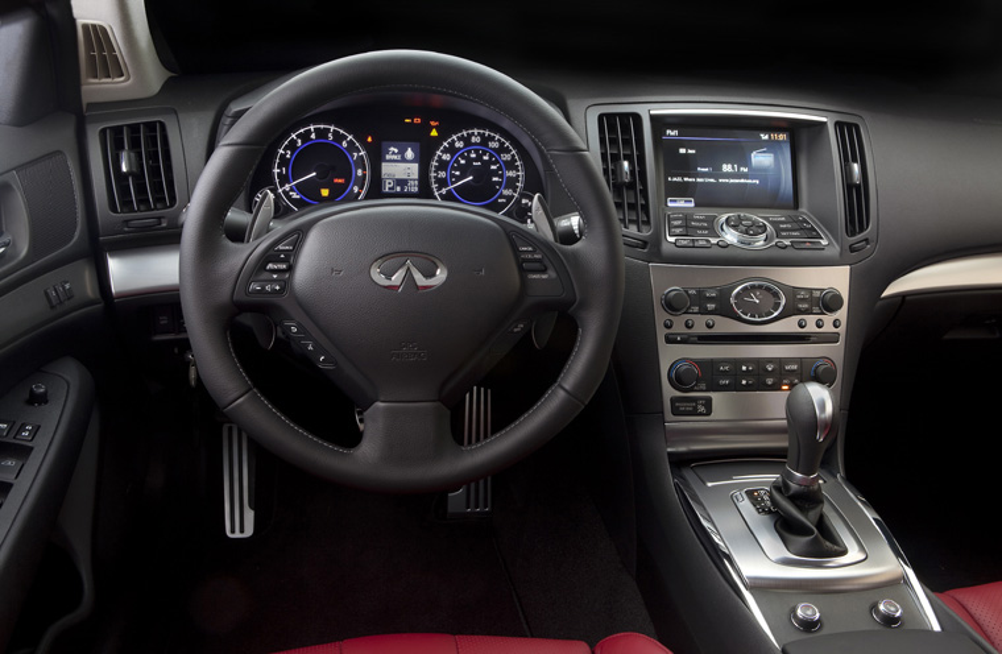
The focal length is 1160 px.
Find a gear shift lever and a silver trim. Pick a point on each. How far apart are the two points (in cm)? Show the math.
Gear shift lever: at (804, 476), depth ≈ 107.6 cm
Silver trim: at (793, 571), depth ≈ 108.5 cm
Difference across the image ≈ 9.0 cm
Depth difference = 108.5 - 107.6 = 0.9 cm
Distance = √(difference across the image² + depth difference²) = √(9.0² + 0.9²) = 9.0 cm
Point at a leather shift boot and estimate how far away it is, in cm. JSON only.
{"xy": [804, 521], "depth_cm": 109.5}
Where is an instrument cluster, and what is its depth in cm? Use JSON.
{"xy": [398, 161], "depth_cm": 118.8}
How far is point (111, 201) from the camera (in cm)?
116.8
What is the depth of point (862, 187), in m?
1.286
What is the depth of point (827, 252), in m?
1.256
